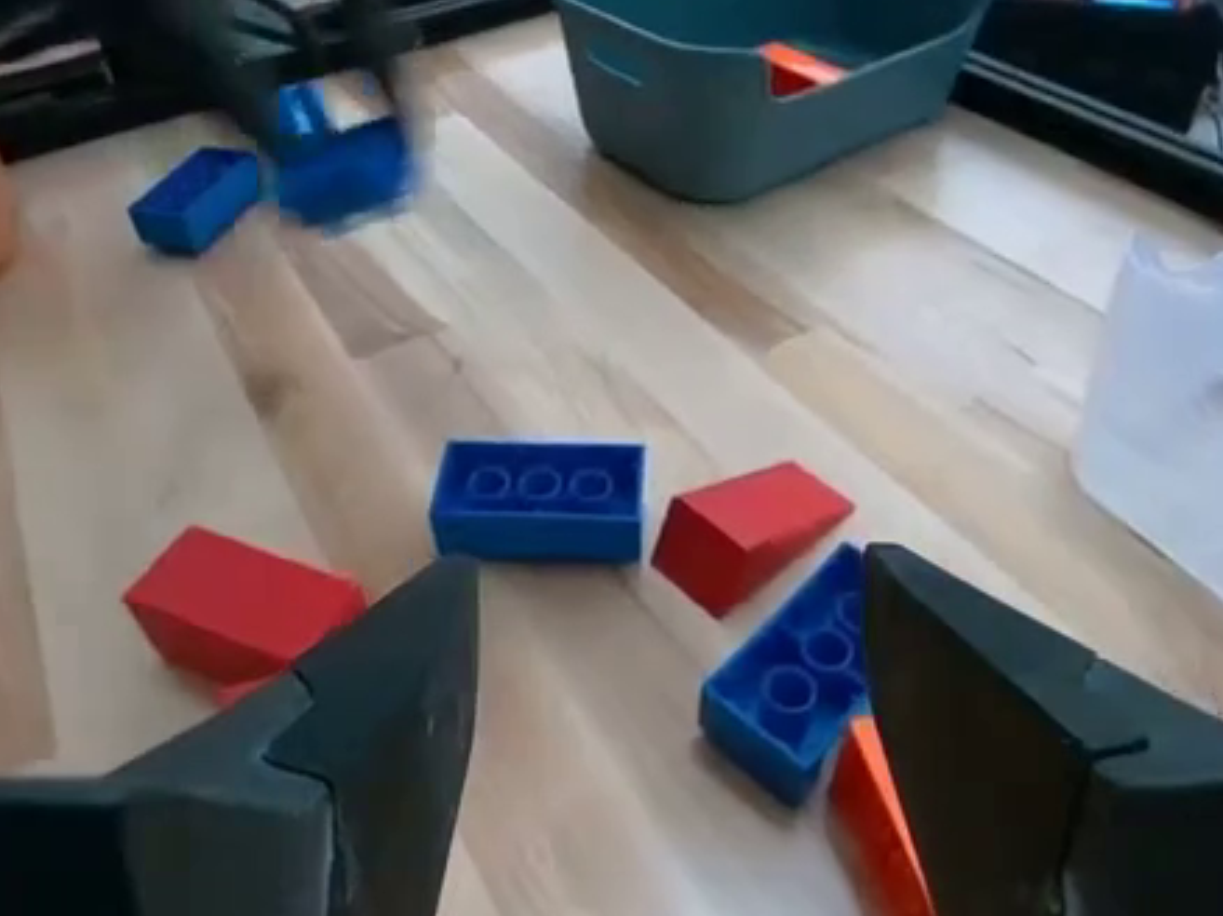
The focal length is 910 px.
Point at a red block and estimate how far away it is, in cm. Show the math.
Position in the image: (744, 523)
Endpoints: (713, 484), (781, 569)
Size in the image = sqrt((781 - 713)**2 + (569 - 484)**2) = 109 px
Real size ~ 3.2 cm
Depth = focal length * real size / size in the image = 910 * 3.2 / 109 = 26.7 cm
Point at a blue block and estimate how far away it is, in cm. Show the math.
Position in the image: (537, 501)
Endpoints: (434, 499), (640, 504)
Size in the image = sqrt((640 - 434)**2 + (504 - 499)**2) = 206 px
Real size ~ 6.4 cm
Depth = focal length * real size / size in the image = 910 * 6.4 / 206 = 28.3 cm
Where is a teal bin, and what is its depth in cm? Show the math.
Position in the image: (674, 6)
Endpoints: (573, 68), (959, 68)
Size in the image = 959 - 573 = 386 px
Real size ~ 19.1 cm
Depth = focal length * real size / size in the image = 910 * 19.1 / 386 = 45.0 cm
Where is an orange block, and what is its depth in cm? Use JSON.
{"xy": [866, 802], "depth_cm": 20.5}
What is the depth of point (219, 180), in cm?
43.8
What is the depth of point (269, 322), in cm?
38.9
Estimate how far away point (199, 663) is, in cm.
25.6
